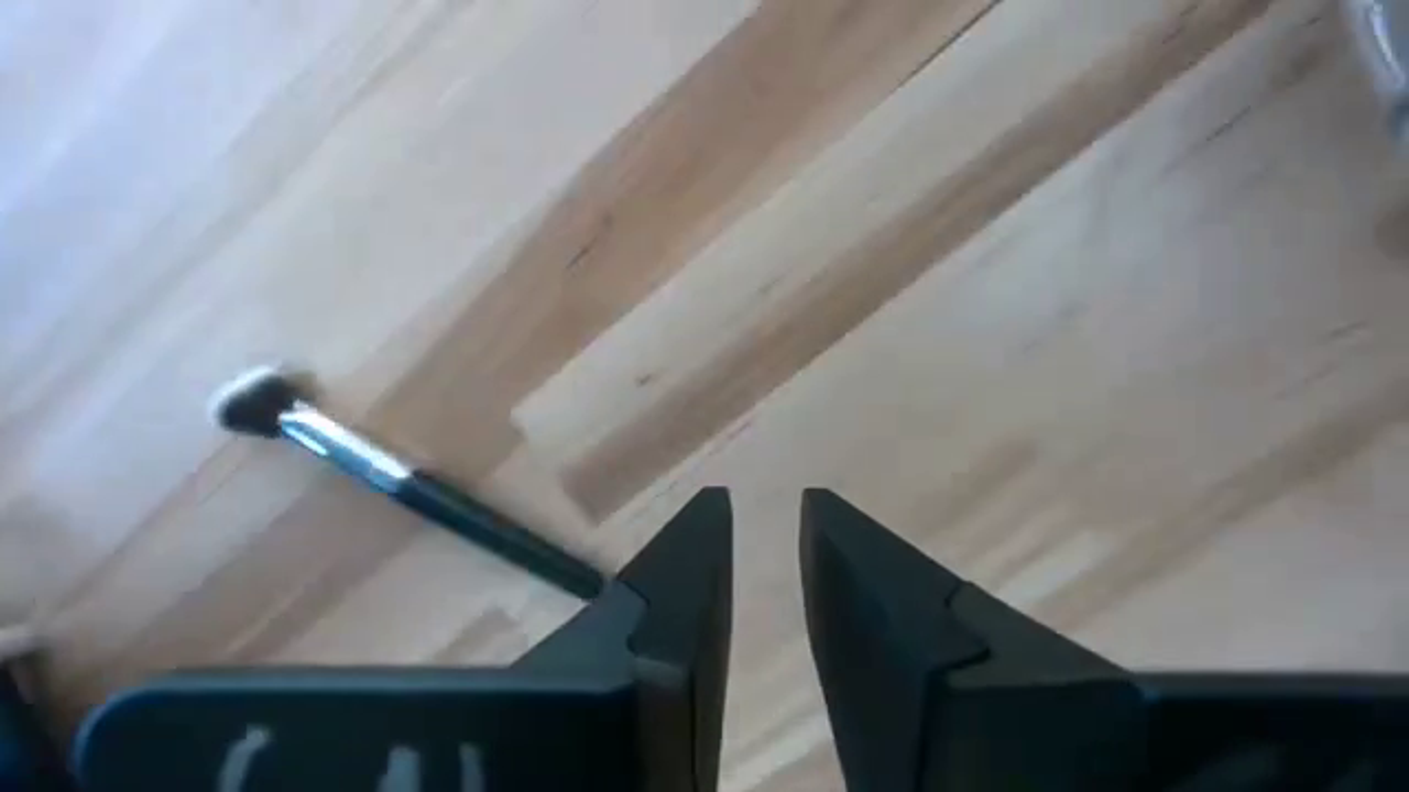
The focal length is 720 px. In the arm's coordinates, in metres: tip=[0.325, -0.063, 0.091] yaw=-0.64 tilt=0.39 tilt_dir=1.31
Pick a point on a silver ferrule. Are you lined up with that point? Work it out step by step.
Silver ferrule: pixel (399, 467)
Going straight down, the gripper lands at: (797, 475)
Offset right in the image ~ -0.123 m
Offset up in the image ~ 0.001 m
Image right, in the arm's axes = (cos(yaw), sin(yaw)) = (cos(-0.64), sin(-0.64)) = (0.802, -0.597)
Image up, in the arm's axes = (-sin(yaw), cos(yaw)) = (0.597, 0.802)
Move = offset right * image right + offset up * image up = -0.123 * (0.802, -0.597) + 0.001 * (0.597, 0.802) = (-0.098, 0.074) m
Target = tip + move = (0.325, -0.063) + (-0.098, 0.074) = (0.227, 0.011) m
Distance to move = sqrt((-0.098)**2 + 0.074**2) = 0.123 m
Lined up (within 0.02 m)? 0.123 >= 0.02, so no
